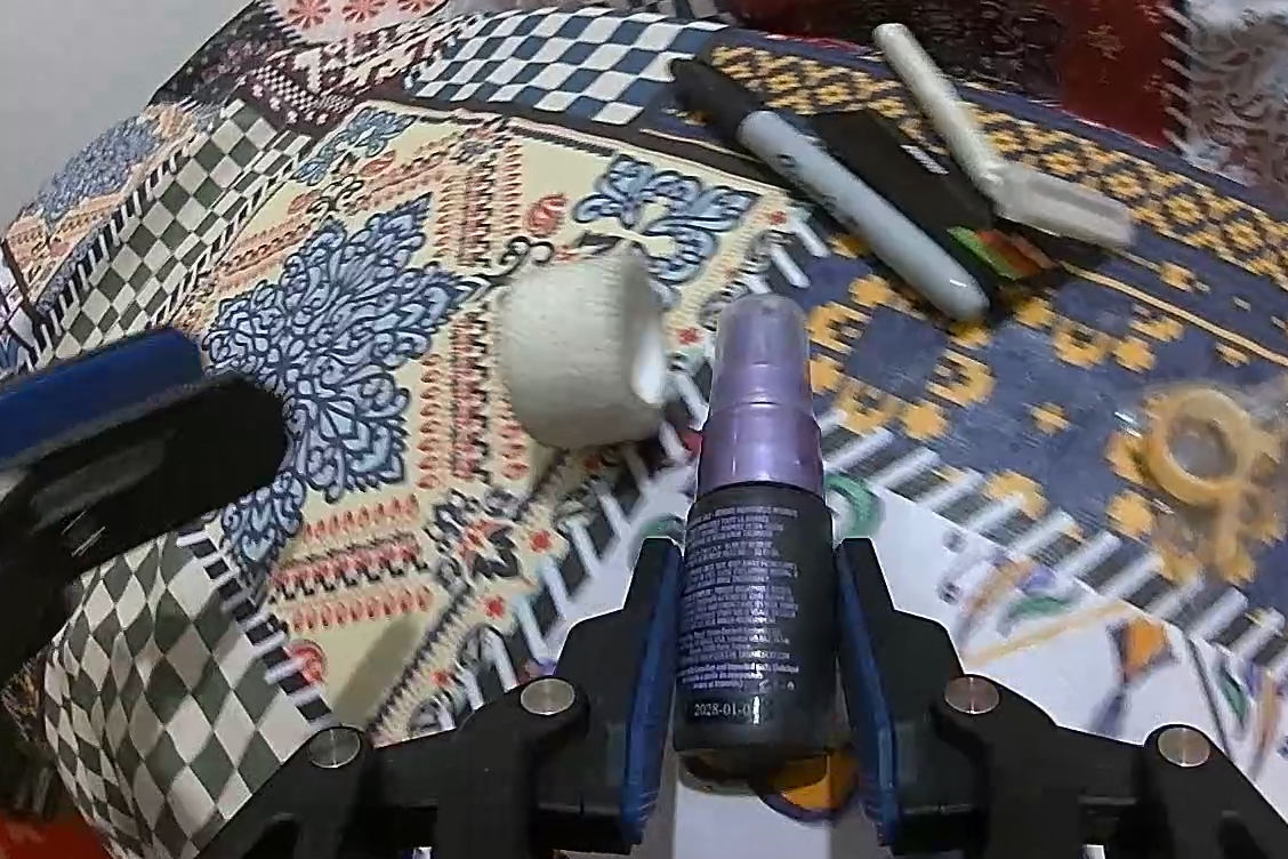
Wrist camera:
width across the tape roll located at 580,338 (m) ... 0.033
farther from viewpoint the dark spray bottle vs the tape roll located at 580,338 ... tape roll
